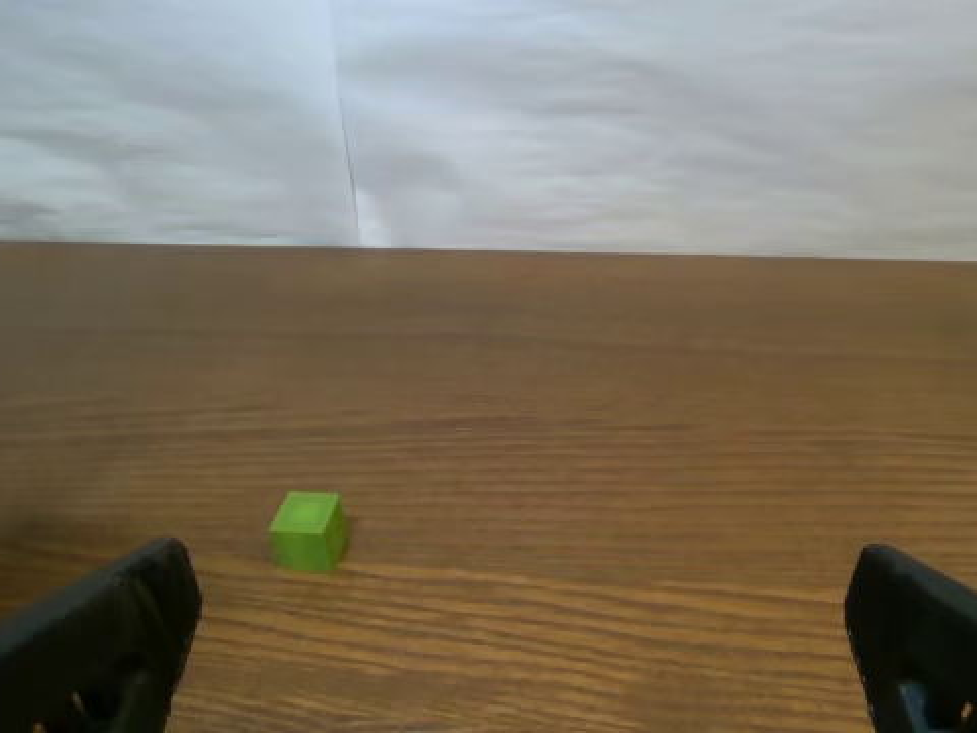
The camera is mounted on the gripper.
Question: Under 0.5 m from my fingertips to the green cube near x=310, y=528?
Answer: Yes.

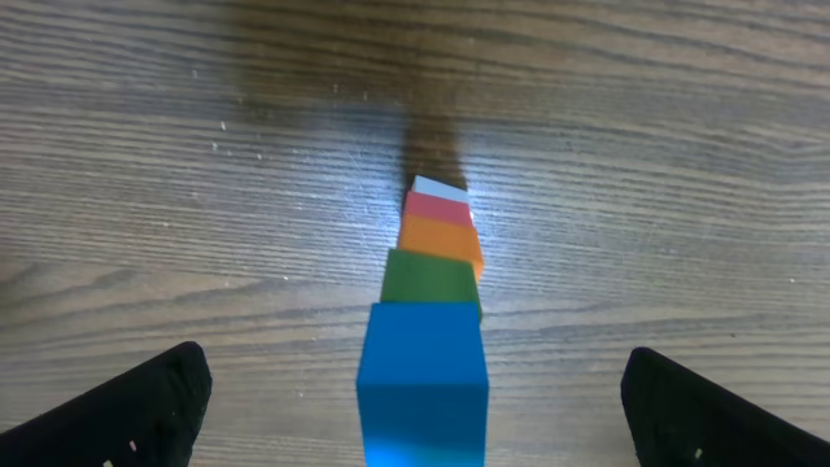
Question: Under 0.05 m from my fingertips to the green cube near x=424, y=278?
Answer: Yes.

